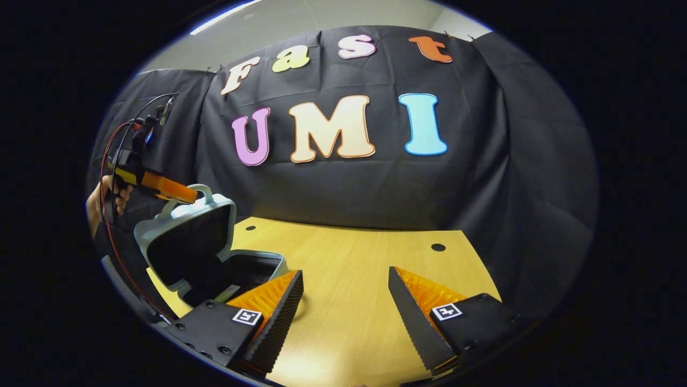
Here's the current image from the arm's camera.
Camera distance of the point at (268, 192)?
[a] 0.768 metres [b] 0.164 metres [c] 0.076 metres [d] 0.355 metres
[a]
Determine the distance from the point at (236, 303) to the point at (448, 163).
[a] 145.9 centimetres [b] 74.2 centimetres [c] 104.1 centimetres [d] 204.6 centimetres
[b]
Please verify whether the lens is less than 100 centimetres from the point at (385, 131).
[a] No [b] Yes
[b]
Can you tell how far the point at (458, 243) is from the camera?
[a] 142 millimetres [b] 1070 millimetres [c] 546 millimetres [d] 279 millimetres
[c]
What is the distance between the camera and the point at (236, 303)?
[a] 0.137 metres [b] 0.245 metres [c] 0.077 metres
[c]
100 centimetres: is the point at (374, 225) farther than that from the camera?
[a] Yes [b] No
[b]
